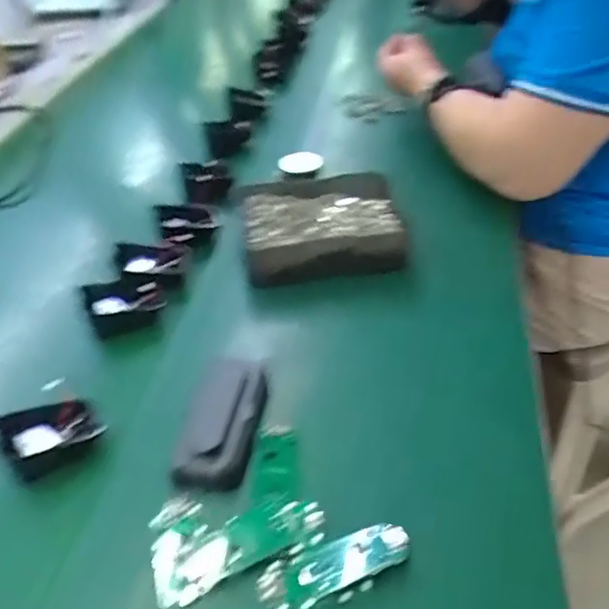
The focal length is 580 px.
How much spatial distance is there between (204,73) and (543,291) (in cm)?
146.2

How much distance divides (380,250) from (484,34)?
47.3cm

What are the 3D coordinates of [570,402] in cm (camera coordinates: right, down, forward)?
(37.2, 13.7, 80.9)

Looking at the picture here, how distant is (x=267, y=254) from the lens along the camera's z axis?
1.734ft

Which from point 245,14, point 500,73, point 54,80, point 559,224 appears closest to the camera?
point 559,224

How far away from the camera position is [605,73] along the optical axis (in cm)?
52.7

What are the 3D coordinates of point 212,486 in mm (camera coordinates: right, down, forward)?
(-62, 123, 393)

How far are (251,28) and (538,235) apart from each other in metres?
1.128

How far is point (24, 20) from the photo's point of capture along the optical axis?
1295 millimetres

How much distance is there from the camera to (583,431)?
0.850 m

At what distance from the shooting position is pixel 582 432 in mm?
850

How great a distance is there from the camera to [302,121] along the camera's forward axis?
833mm

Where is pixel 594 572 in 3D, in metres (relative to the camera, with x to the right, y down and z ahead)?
(0.510, 0.471, 1.018)

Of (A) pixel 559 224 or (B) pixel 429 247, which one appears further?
(A) pixel 559 224

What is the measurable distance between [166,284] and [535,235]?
413 millimetres

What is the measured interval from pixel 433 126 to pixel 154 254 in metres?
0.362

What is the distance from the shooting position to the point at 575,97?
1.816ft

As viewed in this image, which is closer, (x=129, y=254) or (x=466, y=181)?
(x=129, y=254)

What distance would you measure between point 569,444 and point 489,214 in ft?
1.385

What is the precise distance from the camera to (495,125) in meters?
0.603

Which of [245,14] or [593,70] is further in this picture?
[245,14]

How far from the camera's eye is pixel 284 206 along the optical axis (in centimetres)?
59.9

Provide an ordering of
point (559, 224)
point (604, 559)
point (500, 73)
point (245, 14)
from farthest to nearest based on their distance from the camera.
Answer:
point (245, 14) → point (604, 559) → point (500, 73) → point (559, 224)
